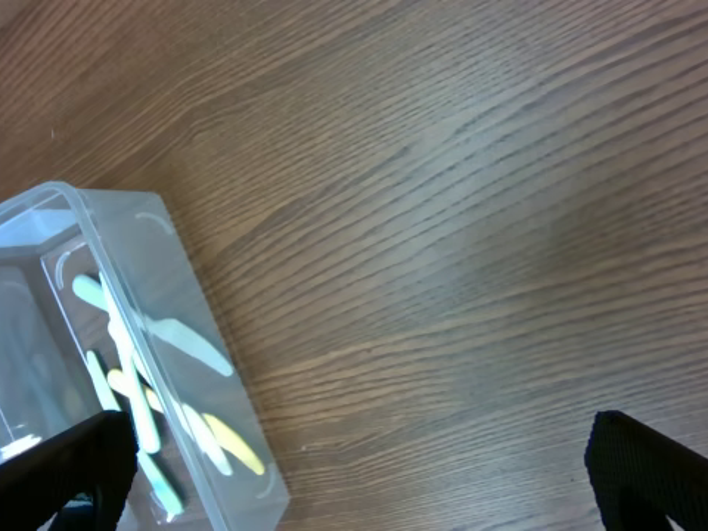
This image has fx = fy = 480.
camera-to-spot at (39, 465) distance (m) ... 0.069
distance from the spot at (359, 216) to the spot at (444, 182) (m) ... 0.066
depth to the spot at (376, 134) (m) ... 0.337
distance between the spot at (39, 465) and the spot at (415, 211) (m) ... 0.291
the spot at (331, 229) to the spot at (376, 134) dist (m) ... 0.077
